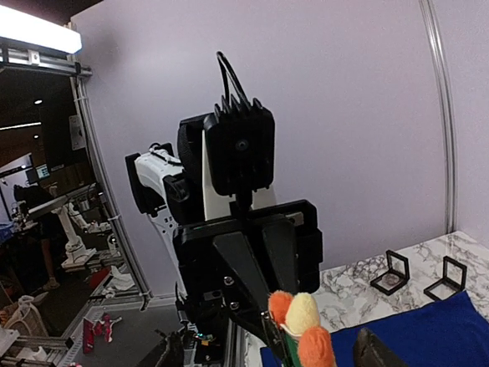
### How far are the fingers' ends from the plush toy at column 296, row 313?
I estimate 1.6cm.

